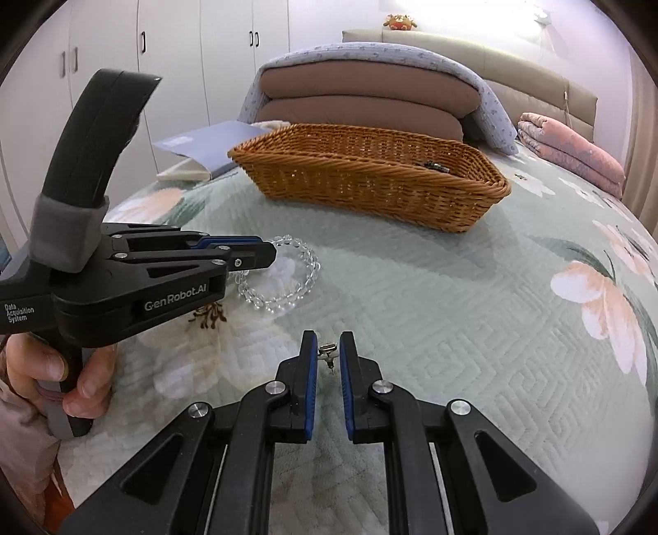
Which sits further from the lens, point (418, 336) or point (413, 403)? Reply in plain English. Out of point (413, 403) and point (418, 336), the one further from the camera is point (418, 336).
Please determine how far apart point (473, 386) and point (138, 204) are. Use inches. No need to be exact. Reply in plain English. Point (473, 386) and point (138, 204) sit about 19 in from each other.
Judging by depth only, is point (451, 152) nearer to the viewer than point (390, 103)? (Y/N) Y
What is the distance between point (413, 403) and point (390, 103), measured point to point (inches)? No need to be exact. Reply in plain English. The 3D distance between point (413, 403) and point (390, 103) comes to 27 in.
Determine whether point (473, 386) is positioned farther from the camera than point (501, 96). (Y/N) N
dist point (451, 152) to point (418, 336) (inches)? No need to be exact. Reply in plain English. Point (451, 152) and point (418, 336) sit about 11 in from each other.
